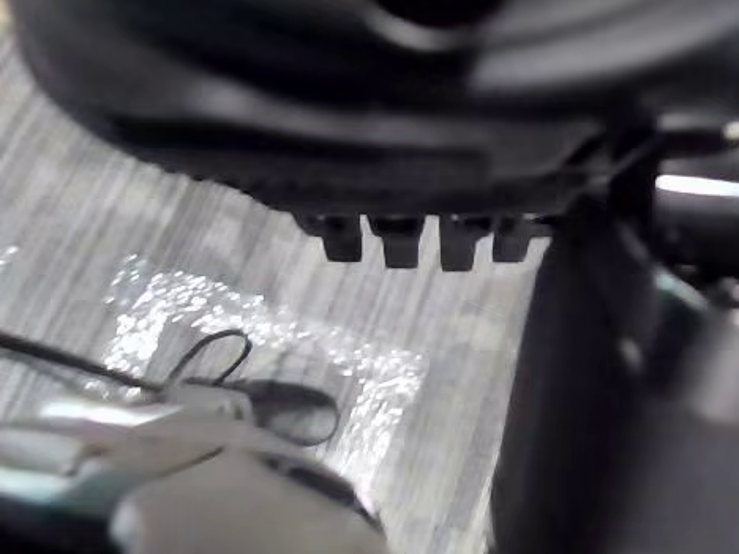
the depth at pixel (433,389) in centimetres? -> 63.4
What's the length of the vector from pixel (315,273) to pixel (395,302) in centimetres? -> 11.3
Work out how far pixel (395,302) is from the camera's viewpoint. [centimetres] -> 62.8
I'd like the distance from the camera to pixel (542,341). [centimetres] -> 5.9
